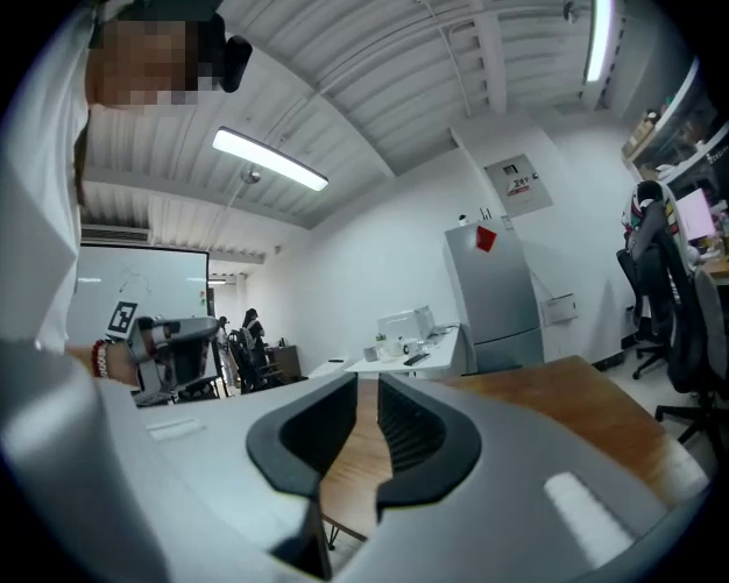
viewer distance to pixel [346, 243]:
2.56 m.
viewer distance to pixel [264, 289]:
4.05 m.
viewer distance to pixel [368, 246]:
2.34 m.
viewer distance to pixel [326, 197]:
2.53 m.
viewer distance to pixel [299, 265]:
3.22 m.
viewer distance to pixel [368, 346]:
2.32 m.
